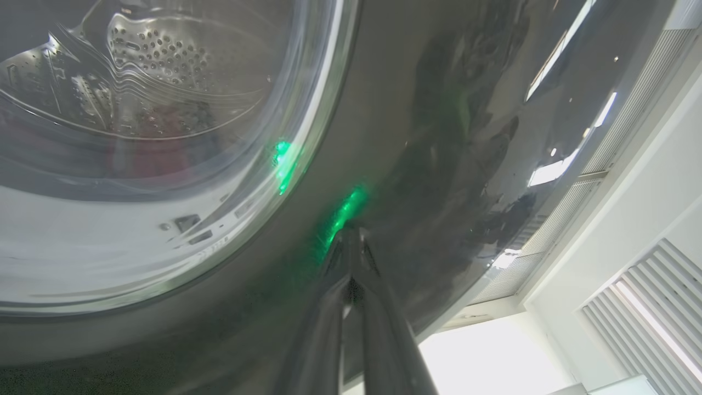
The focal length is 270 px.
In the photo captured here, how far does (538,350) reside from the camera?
2.403m

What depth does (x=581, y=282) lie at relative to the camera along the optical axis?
2.228 metres

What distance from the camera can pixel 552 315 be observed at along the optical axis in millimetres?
2513

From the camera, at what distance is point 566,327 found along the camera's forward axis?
2366mm

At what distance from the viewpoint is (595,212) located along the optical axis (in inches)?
81.12

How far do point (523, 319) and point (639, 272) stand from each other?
1.109 metres

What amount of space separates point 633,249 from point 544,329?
1.142 meters

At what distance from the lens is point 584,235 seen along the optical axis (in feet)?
7.182

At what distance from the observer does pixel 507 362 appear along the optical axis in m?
2.335

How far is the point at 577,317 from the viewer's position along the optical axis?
2271 mm

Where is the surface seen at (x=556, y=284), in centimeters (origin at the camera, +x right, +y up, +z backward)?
(192.1, -66.3, -245.6)

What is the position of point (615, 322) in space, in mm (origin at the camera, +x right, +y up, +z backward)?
(2057, -847, -1994)

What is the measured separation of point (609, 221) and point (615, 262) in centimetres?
31.3

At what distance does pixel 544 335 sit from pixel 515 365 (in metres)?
0.478
